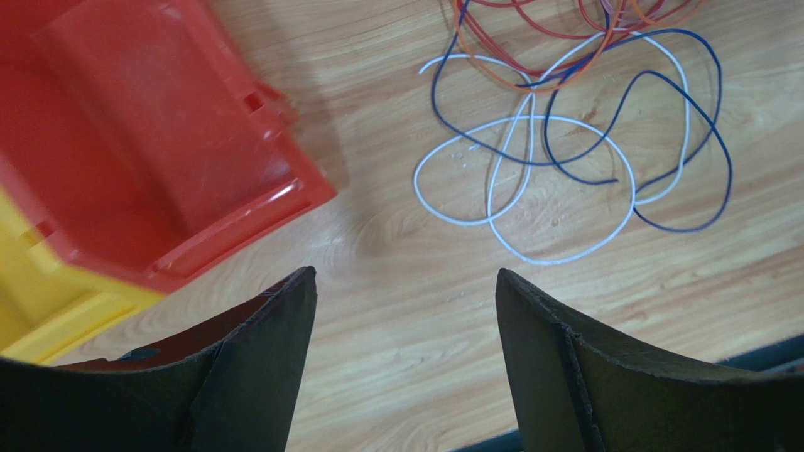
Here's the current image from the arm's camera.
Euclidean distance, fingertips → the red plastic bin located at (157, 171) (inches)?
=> Approx. 7.8in
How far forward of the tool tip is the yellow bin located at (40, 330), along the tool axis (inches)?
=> Approx. 0.8in
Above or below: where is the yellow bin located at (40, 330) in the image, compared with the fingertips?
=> Below
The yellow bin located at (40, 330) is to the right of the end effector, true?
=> Nope
